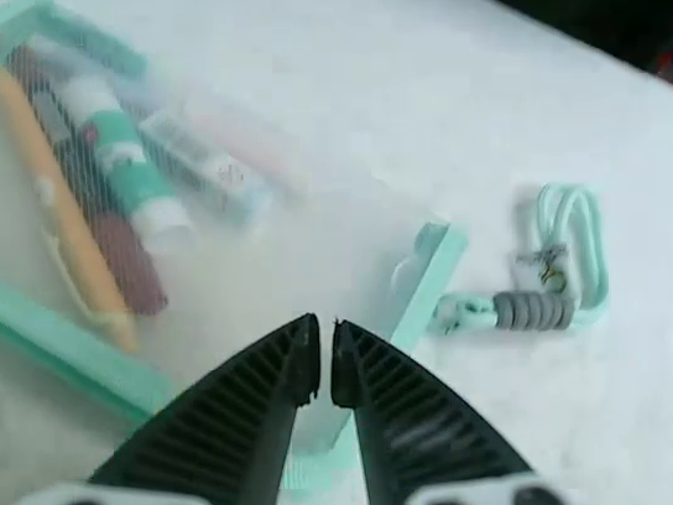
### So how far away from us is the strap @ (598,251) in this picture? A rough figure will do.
Roughly 26 cm from the viewpoint.

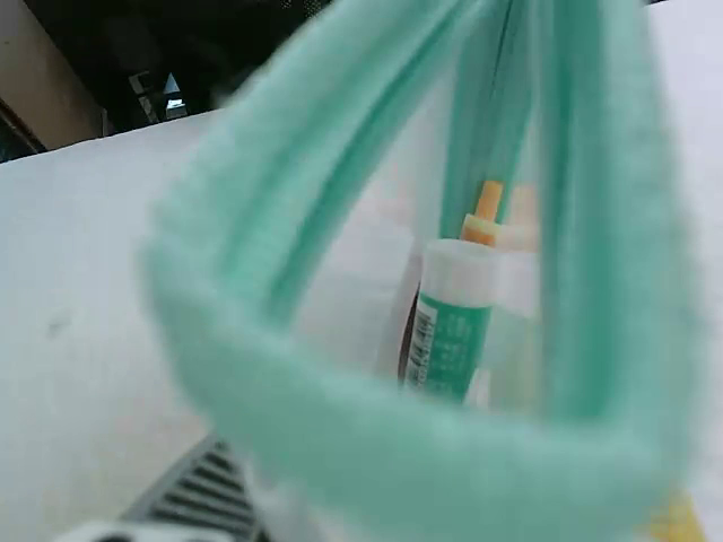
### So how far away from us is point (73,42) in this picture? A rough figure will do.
Roughly 114 cm from the viewpoint.

